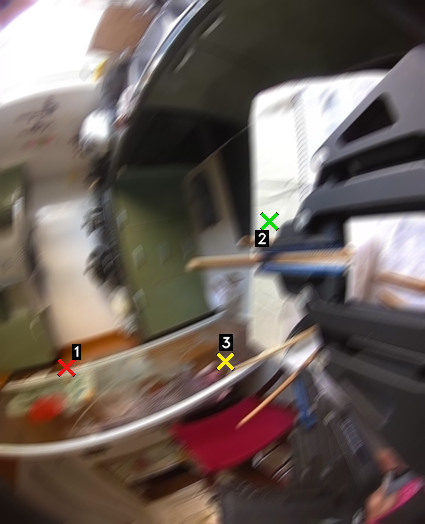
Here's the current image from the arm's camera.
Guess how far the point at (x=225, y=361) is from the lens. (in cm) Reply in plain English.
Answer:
Maybe 100 cm.
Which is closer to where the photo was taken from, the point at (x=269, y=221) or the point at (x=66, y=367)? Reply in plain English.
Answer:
The closer one is the point at (x=269, y=221).
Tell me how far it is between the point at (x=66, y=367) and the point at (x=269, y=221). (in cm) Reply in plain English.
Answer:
I get 168 cm.
